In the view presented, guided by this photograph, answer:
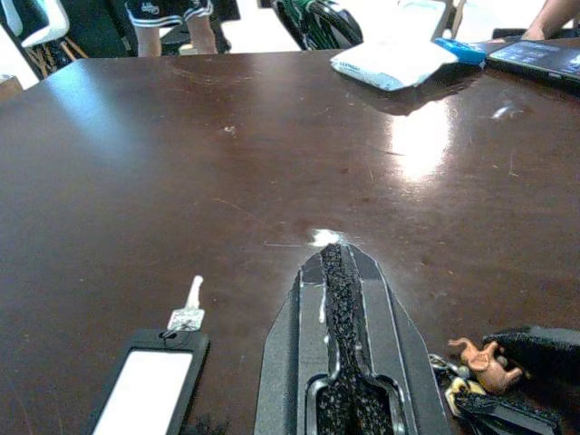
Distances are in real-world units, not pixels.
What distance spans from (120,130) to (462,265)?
0.493 m

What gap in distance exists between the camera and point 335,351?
71 mm

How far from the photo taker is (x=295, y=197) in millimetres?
359

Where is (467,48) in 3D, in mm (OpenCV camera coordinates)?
(226, -226, 479)

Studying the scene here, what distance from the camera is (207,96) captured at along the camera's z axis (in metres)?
0.575

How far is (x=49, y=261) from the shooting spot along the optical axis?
13.98 inches

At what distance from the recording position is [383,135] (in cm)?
41.0

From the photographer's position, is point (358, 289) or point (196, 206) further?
point (196, 206)

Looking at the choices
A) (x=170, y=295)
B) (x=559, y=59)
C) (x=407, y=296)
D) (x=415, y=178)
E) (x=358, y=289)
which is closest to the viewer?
(x=358, y=289)

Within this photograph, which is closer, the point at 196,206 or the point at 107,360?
the point at 107,360

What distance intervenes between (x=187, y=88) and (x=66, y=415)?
1.686ft

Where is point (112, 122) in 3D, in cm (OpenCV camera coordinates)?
(-28.0, -15.3, 56.8)

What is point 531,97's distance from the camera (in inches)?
16.32

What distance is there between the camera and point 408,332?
7.5 cm

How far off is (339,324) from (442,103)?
430mm

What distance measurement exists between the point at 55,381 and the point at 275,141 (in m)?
0.311

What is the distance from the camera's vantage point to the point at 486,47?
51.4 centimetres
